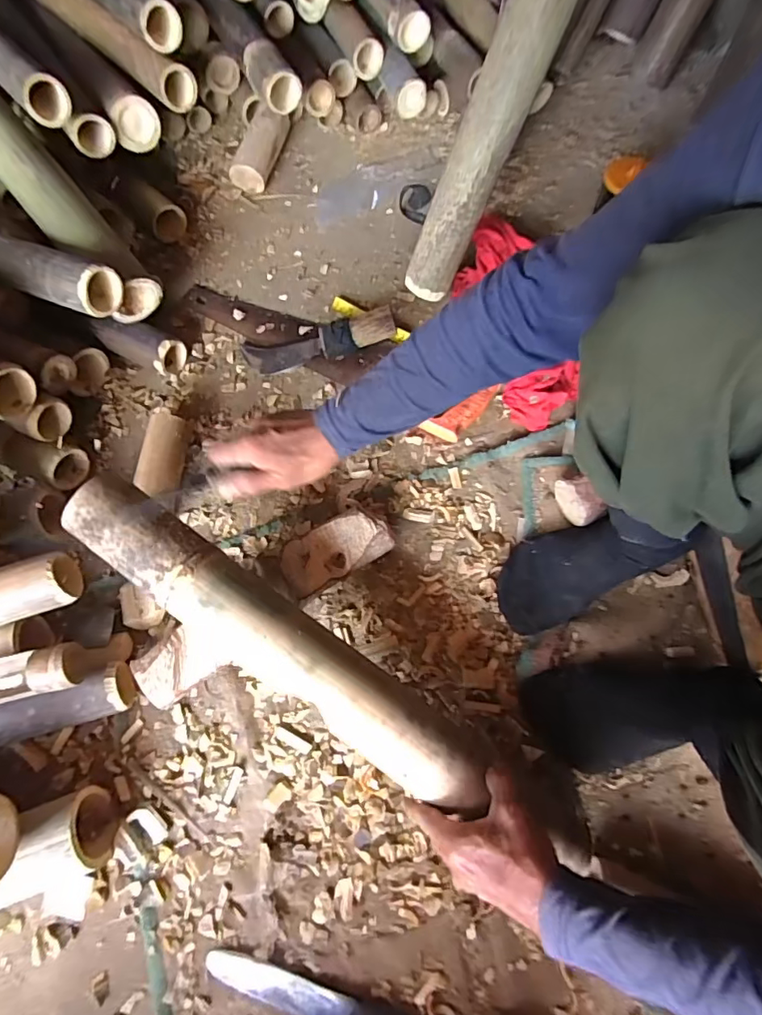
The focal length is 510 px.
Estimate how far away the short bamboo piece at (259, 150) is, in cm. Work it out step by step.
Endpoints: (276, 113), (242, 192)
Real span ≈ 14.8 cm
Span in pixels = sqrt((276 - 242)^2 + (192 - 113)^2) = 86 px
Depth = focal length * real span / span in pixels = 510 * 14.8 / 86 = 87.8 cm
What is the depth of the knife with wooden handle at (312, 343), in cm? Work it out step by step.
Endpoints: (246, 361), (394, 322)
Real span ≈ 23.0 cm
Span in pixels = sqrt((394 - 246)^2 + (361 - 322)^2) = 153 px
Depth = focal length * real span / span in pixels = 510 * 23.0 / 153 = 76.7 cm
